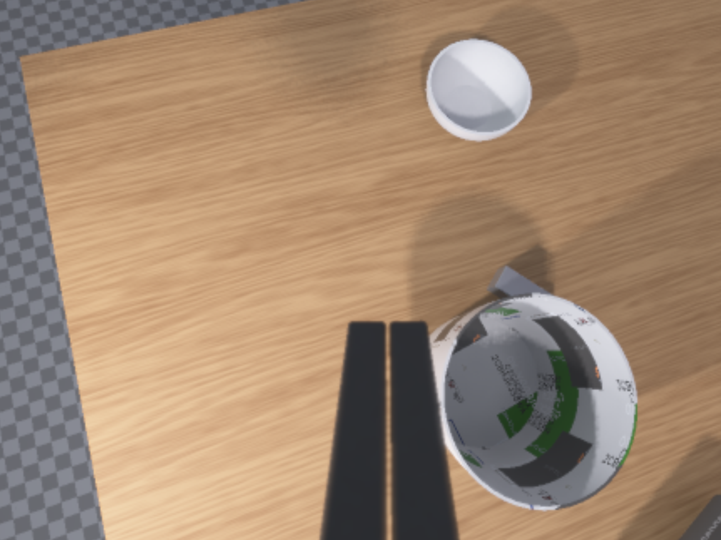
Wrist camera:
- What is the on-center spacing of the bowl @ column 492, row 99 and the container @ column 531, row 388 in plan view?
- 246 millimetres
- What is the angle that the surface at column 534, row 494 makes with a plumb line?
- 2 degrees
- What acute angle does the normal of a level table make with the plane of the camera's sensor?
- 81 degrees
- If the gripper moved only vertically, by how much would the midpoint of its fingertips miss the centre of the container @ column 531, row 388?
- 109 millimetres
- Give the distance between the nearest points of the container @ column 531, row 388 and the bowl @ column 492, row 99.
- 145 millimetres
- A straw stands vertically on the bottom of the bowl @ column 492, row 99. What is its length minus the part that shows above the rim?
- 37 millimetres
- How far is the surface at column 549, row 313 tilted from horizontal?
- 88 degrees
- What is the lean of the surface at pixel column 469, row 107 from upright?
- 90 degrees
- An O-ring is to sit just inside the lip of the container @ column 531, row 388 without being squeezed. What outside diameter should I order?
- 114 millimetres
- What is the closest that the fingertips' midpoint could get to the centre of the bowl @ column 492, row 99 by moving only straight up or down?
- 246 millimetres
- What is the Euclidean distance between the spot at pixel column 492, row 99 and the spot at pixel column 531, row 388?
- 262 millimetres
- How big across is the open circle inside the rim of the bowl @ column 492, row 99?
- 87 millimetres
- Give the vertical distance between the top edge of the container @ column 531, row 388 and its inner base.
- 121 millimetres
